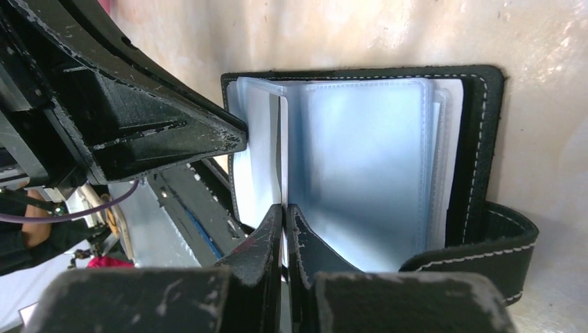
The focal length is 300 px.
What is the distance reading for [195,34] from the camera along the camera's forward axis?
0.690ft

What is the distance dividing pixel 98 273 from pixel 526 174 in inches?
4.05

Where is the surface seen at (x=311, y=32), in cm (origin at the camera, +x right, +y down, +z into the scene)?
(0.8, -6.0, 13.1)

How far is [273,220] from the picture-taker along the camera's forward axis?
4.54 inches

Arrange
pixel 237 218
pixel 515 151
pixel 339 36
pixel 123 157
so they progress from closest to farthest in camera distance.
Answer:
pixel 515 151 < pixel 339 36 < pixel 123 157 < pixel 237 218

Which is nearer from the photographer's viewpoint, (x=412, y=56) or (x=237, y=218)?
(x=412, y=56)

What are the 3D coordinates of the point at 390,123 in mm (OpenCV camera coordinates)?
(35, -16, 108)

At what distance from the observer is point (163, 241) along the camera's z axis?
454mm

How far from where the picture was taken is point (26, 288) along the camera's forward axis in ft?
9.658

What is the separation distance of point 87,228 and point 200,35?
1496mm

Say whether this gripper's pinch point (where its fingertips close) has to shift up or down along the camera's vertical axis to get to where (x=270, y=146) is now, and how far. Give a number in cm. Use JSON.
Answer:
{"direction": "up", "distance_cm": 3.2}

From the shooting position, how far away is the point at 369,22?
10.9 cm

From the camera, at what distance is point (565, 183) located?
0.259ft

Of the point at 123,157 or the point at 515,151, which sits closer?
the point at 515,151

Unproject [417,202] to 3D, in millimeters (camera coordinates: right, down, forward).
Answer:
(45, 12, 110)

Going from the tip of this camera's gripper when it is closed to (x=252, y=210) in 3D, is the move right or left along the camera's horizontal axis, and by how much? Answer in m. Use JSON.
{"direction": "left", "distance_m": 0.024}

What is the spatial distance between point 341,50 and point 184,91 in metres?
0.089

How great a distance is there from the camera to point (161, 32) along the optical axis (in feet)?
0.841

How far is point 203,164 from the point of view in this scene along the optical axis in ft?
0.915

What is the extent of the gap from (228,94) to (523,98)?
0.491 feet

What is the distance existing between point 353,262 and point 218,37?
0.155 metres

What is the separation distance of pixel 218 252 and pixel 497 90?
267mm

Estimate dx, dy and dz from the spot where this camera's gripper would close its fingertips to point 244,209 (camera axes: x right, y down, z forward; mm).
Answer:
(-30, 7, 57)

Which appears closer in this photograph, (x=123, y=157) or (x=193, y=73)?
(x=123, y=157)

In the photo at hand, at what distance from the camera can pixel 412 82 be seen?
0.314 feet

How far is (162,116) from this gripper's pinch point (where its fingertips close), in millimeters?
83

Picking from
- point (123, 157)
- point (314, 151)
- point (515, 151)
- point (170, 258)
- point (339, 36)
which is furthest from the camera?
point (170, 258)
